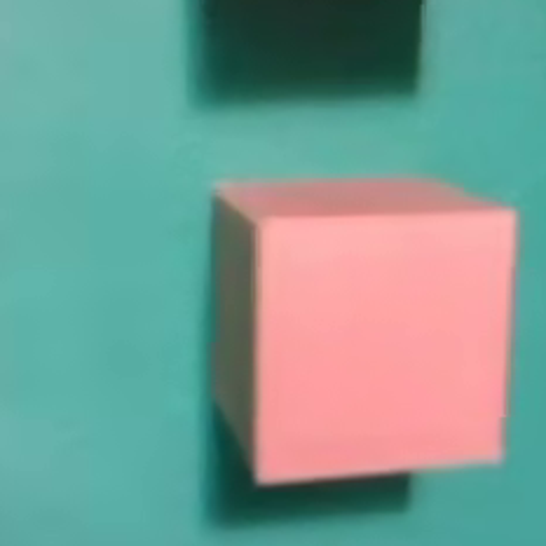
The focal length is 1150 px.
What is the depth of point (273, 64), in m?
0.151
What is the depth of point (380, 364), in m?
0.134
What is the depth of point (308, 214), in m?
0.130
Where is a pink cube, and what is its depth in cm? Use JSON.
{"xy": [364, 291], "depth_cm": 13.1}
